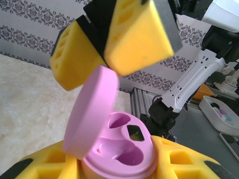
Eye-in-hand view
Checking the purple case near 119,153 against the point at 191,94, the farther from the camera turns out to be the point at 191,94.
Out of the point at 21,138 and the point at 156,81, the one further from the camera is the point at 156,81.
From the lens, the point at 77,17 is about 634mm away.
